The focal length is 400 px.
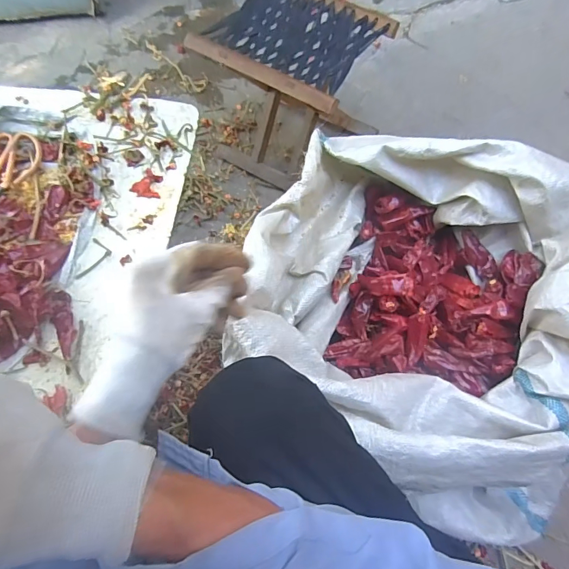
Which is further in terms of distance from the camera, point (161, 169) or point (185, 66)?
point (185, 66)

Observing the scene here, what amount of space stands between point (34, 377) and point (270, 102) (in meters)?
0.70

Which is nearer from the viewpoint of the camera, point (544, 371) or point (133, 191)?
point (544, 371)

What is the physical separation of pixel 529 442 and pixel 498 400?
82mm

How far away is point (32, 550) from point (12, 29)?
1.50 m

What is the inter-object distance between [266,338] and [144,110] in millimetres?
453

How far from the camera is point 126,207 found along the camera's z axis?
619 mm

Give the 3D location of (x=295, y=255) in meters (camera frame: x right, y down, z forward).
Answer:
(0.019, -0.045, 0.643)

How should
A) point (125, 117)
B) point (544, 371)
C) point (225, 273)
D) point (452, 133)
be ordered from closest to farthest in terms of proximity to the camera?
1. point (225, 273)
2. point (544, 371)
3. point (125, 117)
4. point (452, 133)

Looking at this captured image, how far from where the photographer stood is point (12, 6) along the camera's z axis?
1.17 metres

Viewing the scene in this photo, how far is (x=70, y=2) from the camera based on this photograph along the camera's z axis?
1195 mm

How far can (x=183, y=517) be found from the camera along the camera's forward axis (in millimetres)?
220

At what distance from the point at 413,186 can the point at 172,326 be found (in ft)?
1.57

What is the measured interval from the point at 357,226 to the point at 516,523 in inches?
19.99

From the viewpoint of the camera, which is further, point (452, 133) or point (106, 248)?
point (452, 133)

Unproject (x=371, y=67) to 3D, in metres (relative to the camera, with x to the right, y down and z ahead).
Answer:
(0.248, -0.609, 1.139)

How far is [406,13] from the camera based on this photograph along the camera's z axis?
1.20m

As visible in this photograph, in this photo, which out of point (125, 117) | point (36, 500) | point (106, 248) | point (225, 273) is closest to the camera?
point (36, 500)

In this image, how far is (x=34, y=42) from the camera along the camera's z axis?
3.985 ft

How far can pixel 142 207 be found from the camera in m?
0.62

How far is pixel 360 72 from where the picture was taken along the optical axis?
3.722 ft

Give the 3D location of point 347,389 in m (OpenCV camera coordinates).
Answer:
(0.076, 0.126, 0.473)

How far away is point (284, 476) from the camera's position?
29.2cm
